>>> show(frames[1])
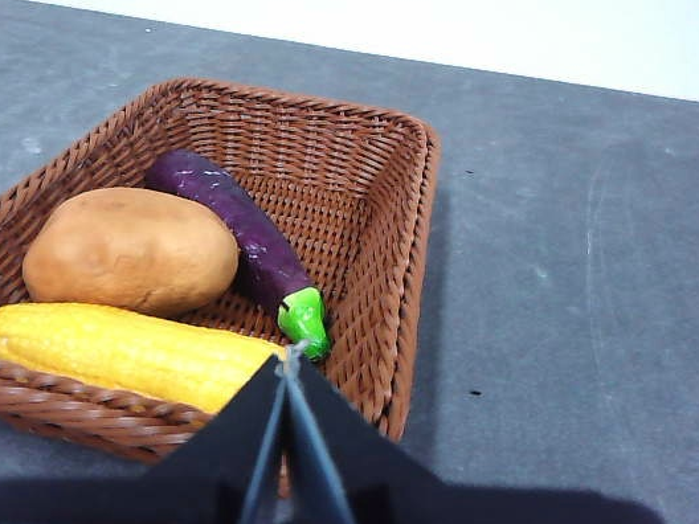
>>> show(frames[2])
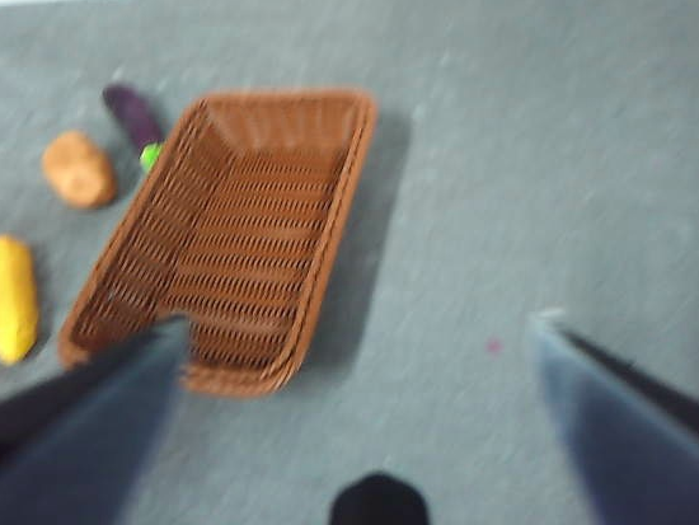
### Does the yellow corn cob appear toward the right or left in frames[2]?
Left.

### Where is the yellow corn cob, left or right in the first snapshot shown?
Left.

